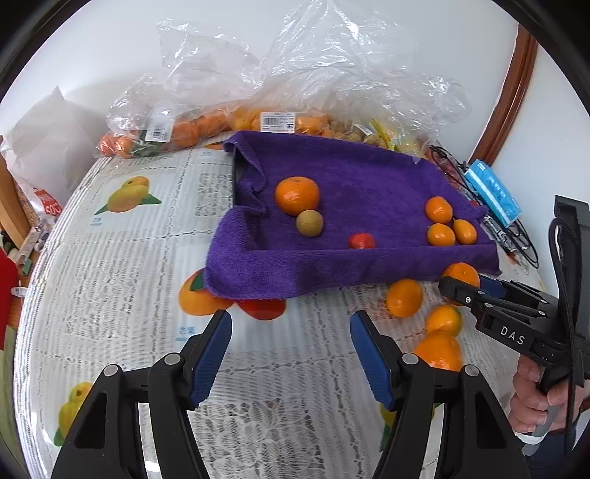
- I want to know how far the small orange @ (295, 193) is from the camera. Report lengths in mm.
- 199mm
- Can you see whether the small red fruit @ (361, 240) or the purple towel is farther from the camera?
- the purple towel
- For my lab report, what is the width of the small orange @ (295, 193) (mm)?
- 42mm
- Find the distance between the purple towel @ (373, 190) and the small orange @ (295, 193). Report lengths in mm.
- 139mm
